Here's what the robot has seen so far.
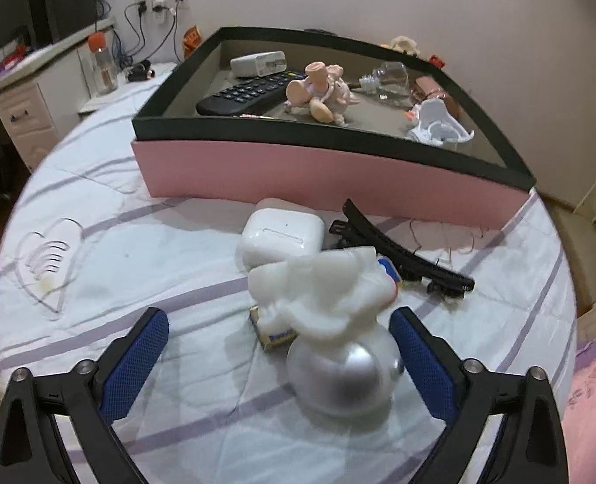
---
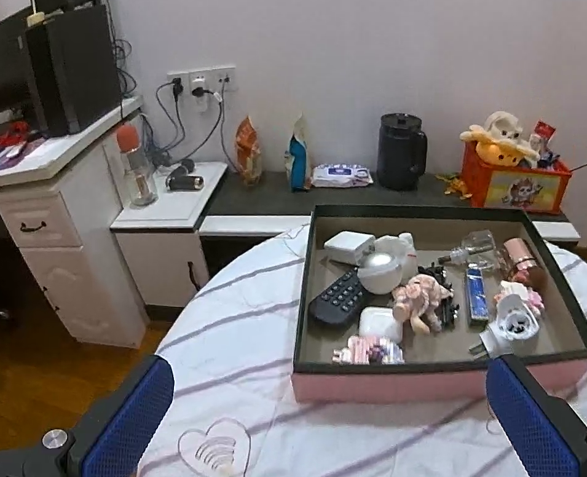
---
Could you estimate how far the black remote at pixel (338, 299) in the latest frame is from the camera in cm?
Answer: 38.2 centimetres
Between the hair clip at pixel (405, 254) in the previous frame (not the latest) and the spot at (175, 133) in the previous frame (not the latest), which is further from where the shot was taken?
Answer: the hair clip at pixel (405, 254) in the previous frame (not the latest)
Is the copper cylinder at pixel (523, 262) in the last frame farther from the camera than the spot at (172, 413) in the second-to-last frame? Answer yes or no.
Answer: yes
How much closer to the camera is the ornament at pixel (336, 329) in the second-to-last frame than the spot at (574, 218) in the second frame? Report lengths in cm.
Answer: 120.7 centimetres
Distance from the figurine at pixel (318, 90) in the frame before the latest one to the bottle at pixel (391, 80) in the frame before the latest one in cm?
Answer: 13.8 centimetres
